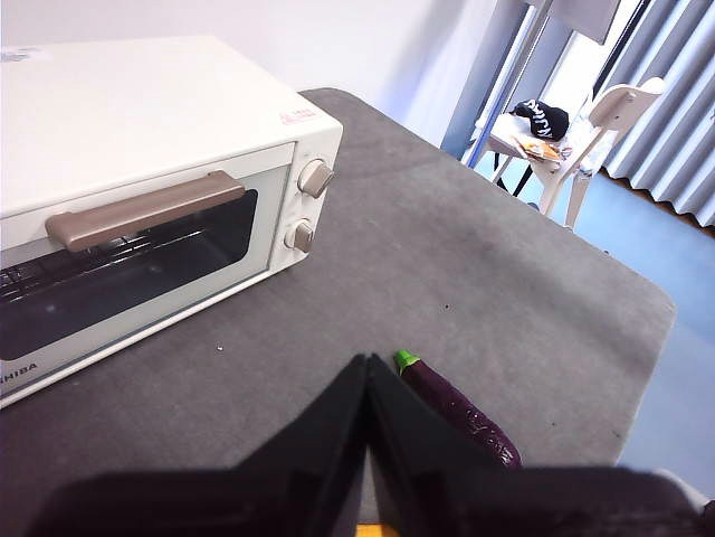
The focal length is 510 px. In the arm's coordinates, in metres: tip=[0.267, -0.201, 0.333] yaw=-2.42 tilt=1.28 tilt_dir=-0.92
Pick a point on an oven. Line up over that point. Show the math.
Oven: pixel (145, 190)
Spot straight below the gripper: below the image
Offset right in the image: about -0.133 m
Offset up in the image: about 0.237 m
Image right, in the arm's axes = (cos(yaw), sin(yaw)) = (cos(-2.42), sin(-2.42)) = (-0.751, -0.661)
Image up, in the arm's axes = (-sin(yaw), cos(yaw)) = (0.661, -0.751)
Move = offset right * image right + offset up * image up = -0.133 * (-0.751, -0.661) + 0.237 * (0.661, -0.751) = (0.257, -0.090) m
New position = tip + move = (0.267, -0.201) + (0.257, -0.090) = (0.524, -0.291) m
Distance to move = sqrt(0.257^2 + (-0.090)^2) = 0.272 m
Lined up before the move (within 0.02 m)? 0.272 >= 0.02, so no
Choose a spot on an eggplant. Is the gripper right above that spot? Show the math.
Eggplant: pixel (458, 407)
Spot straight below the gripper: below the image
Offset right in the image: about 0.161 m
Offset up in the image: about 0.229 m
Image right, in the arm's axes = (cos(yaw), sin(yaw)) = (cos(-2.42), sin(-2.42)) = (-0.751, -0.661)
Image up, in the arm's axes = (-sin(yaw), cos(yaw)) = (0.661, -0.751)
Move = offset right * image right + offset up * image up = 0.161 * (-0.751, -0.661) + 0.229 * (0.661, -0.751) = (0.030, -0.278) m
New position = tip + move = (0.267, -0.201) + (0.030, -0.278) = (0.297, -0.479) m
Distance to move = sqrt(0.030^2 + (-0.278)^2) = 0.280 m
Lined up (within 0.02 m)? 0.280 >= 0.02, so no
